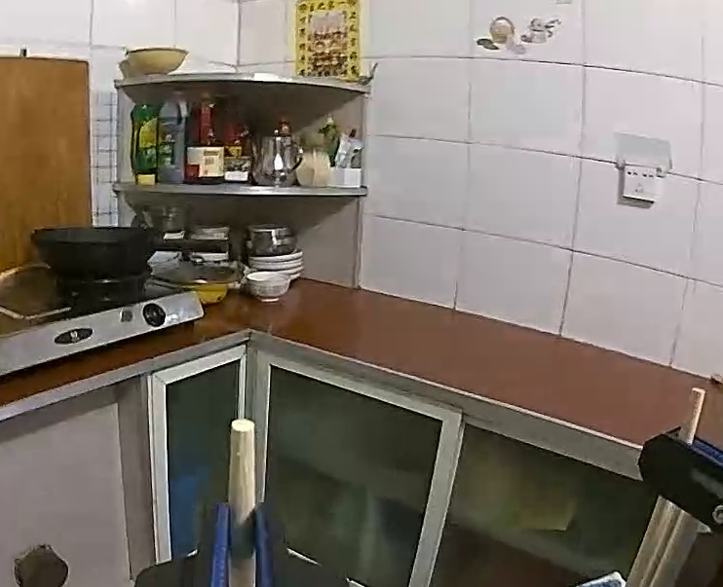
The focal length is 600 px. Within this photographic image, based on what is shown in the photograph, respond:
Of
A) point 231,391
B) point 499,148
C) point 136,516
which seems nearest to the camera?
point 136,516

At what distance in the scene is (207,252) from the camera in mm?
1798

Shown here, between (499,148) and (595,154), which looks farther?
(499,148)

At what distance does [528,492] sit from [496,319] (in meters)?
0.634

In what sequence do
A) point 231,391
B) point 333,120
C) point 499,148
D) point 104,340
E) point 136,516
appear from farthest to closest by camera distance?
point 333,120 > point 499,148 > point 231,391 > point 136,516 > point 104,340

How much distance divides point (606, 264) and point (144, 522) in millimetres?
1327

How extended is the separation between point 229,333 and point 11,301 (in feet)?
1.654

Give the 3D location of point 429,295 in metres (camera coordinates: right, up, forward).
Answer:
(0.203, -0.003, 1.800)

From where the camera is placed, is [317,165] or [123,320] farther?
[317,165]

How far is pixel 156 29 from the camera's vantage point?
5.546 feet

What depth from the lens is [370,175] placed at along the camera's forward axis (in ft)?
6.021

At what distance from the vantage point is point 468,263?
5.646 ft

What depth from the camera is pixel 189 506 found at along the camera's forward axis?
4.458ft

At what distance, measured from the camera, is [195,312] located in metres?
1.335

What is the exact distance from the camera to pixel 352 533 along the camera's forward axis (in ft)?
4.544

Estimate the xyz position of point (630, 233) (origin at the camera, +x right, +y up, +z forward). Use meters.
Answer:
(0.711, 0.172, 1.466)

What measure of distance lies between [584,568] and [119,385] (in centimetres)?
105.4

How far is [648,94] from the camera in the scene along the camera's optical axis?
137.6 cm

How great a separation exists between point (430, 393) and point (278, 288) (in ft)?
2.360

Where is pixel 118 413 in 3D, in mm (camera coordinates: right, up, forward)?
(-515, -252, 1190)

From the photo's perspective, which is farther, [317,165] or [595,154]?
[317,165]

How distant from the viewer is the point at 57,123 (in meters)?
1.433

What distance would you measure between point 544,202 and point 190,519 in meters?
1.239
